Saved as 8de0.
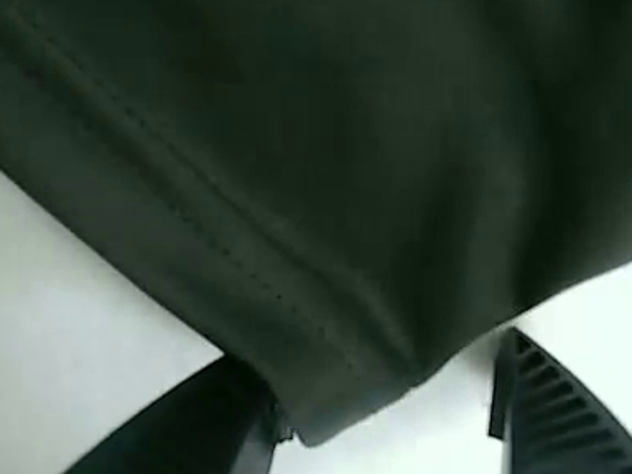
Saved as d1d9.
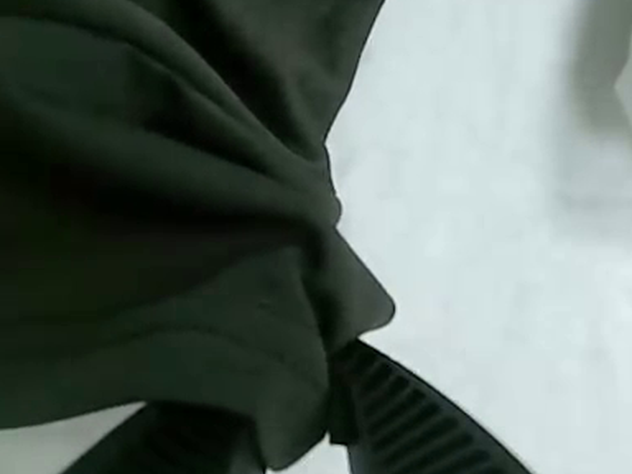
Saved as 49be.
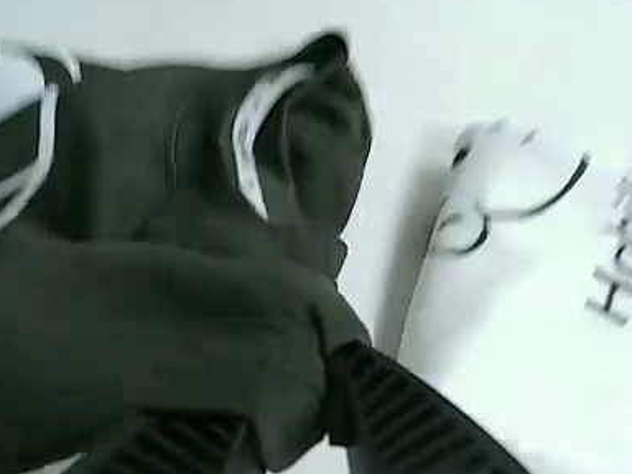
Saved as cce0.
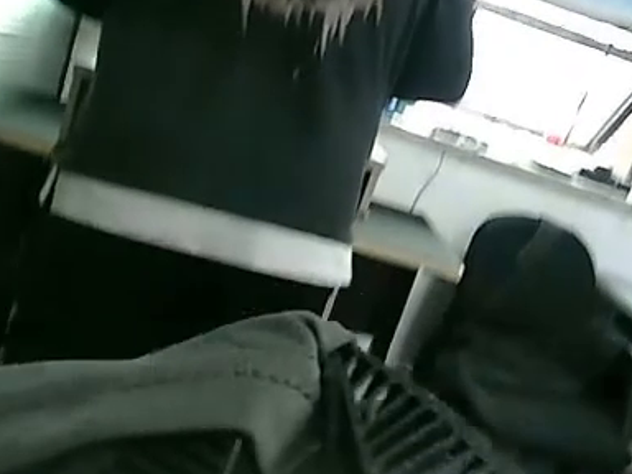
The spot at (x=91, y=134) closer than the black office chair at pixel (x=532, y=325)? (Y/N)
Y.
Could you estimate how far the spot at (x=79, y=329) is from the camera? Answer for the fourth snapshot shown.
Approximately 0.914 m.
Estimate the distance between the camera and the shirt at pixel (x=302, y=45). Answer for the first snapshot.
Approximately 0.106 m.
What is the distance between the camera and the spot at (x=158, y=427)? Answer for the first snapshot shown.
Approximately 0.105 m.
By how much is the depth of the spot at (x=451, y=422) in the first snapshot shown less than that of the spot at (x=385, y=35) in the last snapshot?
0.723 m.
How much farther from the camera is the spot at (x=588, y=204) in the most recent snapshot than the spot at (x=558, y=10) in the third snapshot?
1.735 m.
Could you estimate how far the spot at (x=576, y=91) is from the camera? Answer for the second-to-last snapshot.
Approximately 0.357 m.
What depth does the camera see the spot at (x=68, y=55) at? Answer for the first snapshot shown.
Approximately 0.106 m.
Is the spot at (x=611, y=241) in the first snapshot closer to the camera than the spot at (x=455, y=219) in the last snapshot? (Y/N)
Y.
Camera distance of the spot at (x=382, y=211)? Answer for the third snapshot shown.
Approximately 0.311 m.
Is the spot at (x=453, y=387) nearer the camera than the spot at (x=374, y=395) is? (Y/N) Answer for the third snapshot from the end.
N.
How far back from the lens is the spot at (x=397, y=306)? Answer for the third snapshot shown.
Approximately 0.292 m.
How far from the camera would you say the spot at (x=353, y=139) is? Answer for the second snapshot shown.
Approximately 0.148 m.
